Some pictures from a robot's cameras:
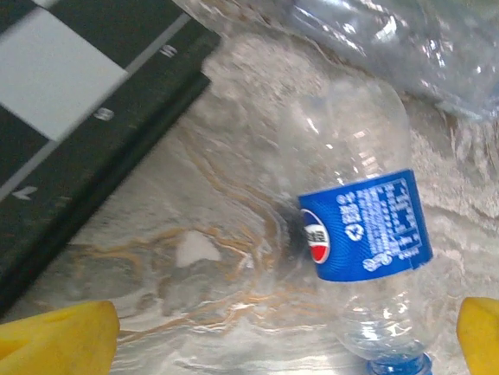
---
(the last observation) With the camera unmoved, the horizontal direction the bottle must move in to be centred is left.
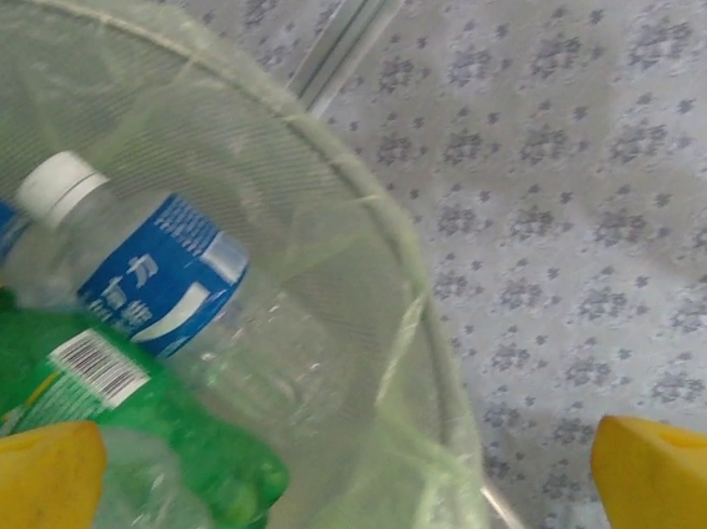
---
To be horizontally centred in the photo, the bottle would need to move right.
